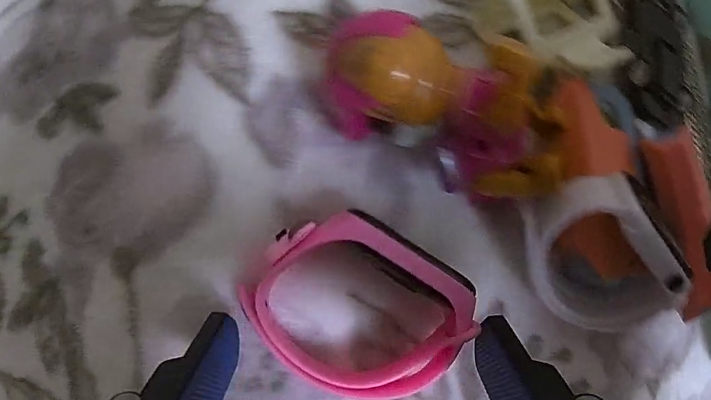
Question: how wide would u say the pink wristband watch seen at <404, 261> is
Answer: 6.2 cm

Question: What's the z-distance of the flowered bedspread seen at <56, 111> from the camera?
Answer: 13.2 cm

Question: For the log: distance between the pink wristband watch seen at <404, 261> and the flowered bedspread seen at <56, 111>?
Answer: 14.0 cm

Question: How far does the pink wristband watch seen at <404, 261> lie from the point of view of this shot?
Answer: 10.8 cm

